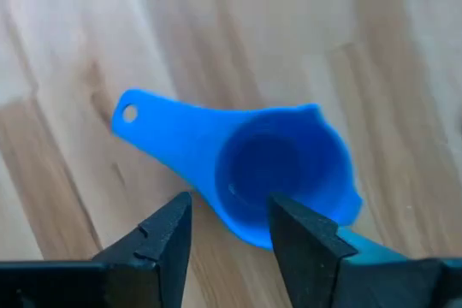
The horizontal offset in the image from the tool tip to the blue cup at (269, 175) is 3.3cm to the right.
The fingertips would draw level with the blue cup at (269, 175) after a forward move of 8.0cm.
